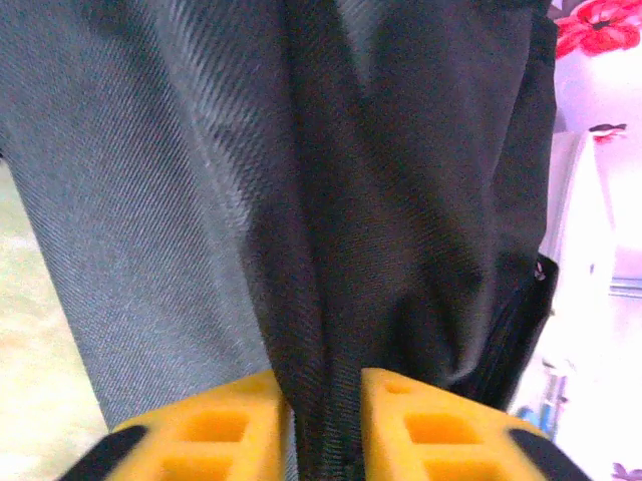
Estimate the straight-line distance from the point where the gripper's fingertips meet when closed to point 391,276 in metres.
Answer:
0.03

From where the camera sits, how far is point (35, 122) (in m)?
0.10

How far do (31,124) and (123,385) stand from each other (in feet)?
0.26

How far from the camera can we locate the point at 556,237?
1.193 feet

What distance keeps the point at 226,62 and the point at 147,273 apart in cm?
6.7

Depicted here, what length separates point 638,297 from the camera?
767 millimetres

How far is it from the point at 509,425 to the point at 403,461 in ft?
0.07

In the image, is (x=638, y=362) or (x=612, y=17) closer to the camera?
(x=612, y=17)

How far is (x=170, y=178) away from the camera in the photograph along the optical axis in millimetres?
101

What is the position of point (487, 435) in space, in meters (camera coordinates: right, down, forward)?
(0.026, 0.031, 0.062)

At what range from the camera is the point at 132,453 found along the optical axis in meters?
0.06

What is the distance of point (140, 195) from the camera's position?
0.339 ft

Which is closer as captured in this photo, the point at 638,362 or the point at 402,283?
the point at 402,283

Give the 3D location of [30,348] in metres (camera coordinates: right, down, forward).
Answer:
(-0.110, 0.041, 0.148)

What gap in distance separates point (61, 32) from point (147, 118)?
0.03 m

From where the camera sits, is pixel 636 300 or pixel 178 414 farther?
pixel 636 300

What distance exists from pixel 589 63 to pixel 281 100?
471 mm

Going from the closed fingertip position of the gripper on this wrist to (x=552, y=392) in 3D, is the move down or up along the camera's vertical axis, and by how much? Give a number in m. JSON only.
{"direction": "down", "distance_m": 0.239}

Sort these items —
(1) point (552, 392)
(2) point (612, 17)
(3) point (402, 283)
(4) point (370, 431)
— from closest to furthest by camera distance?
(4) point (370, 431) < (3) point (402, 283) < (2) point (612, 17) < (1) point (552, 392)

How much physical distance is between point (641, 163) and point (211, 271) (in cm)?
60.6

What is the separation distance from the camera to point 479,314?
0.12m

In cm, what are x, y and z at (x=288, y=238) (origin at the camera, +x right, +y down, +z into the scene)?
(-0.6, 0.0, 7.6)

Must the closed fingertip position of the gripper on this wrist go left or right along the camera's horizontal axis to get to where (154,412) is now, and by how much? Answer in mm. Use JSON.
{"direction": "left", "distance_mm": 31}

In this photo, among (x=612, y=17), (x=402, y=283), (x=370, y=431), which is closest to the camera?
(x=370, y=431)

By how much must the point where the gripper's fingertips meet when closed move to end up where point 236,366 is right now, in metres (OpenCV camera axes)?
(-0.026, 0.007, 0.021)

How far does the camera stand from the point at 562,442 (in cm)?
73.1

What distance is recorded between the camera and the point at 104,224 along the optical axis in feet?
0.36
